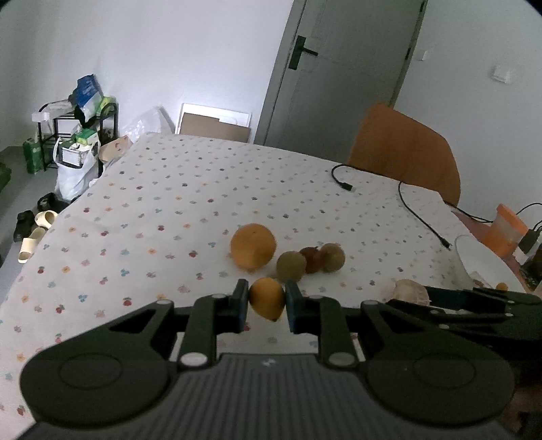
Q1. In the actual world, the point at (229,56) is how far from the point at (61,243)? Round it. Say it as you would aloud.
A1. one hundred fifty-two centimetres

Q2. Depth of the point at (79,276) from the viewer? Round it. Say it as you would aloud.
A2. sixteen centimetres

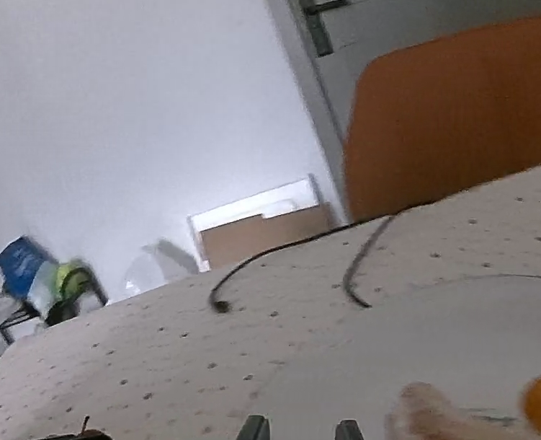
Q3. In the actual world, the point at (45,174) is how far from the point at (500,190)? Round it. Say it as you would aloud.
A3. one hundred seventy-nine centimetres

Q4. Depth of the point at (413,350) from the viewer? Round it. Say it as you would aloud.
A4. twenty-nine centimetres

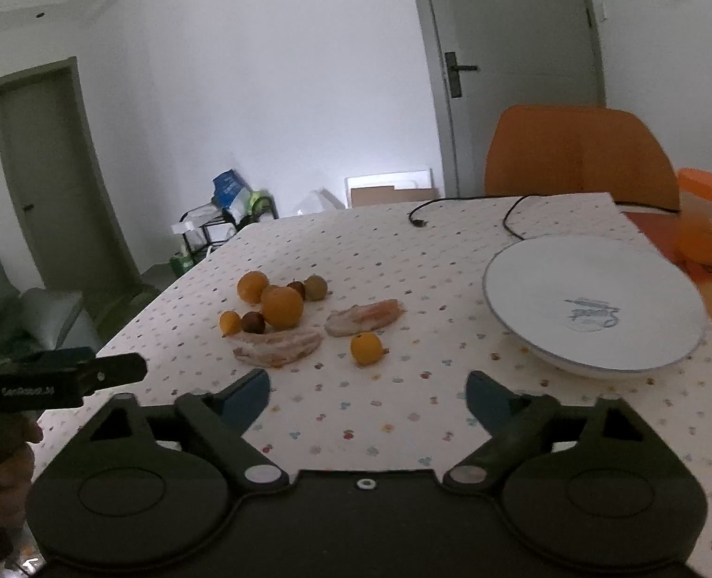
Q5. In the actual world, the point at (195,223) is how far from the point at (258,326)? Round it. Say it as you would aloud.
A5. one hundred ninety centimetres

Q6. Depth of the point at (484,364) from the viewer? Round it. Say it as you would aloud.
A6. twenty-four centimetres

